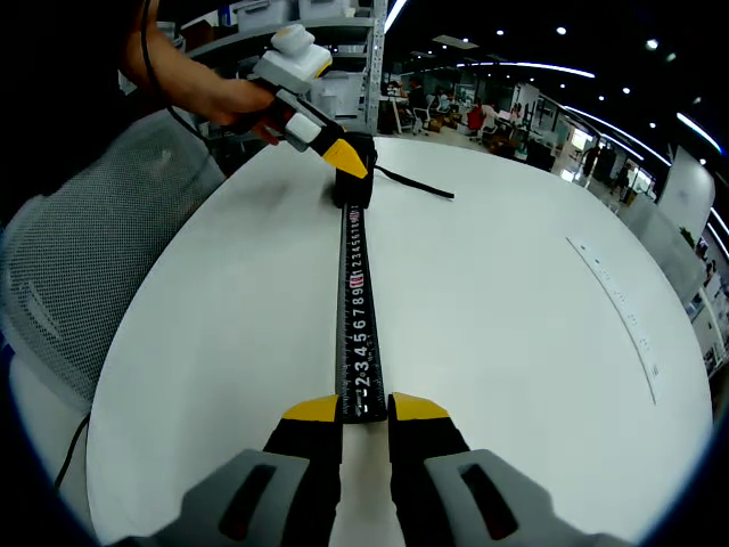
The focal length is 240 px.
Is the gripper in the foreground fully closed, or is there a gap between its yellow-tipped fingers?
The gripper is slightly open, with a gap between its yellow-tipped fingers.
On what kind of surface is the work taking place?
A smooth white tabletop
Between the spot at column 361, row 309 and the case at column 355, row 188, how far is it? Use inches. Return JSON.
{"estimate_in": 6.4}
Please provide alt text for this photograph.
A wrist-view photograph shows a black tape measure extended toward a gripper with yellow fingertips, while a hand holds another yellow-tipped device at the far end.
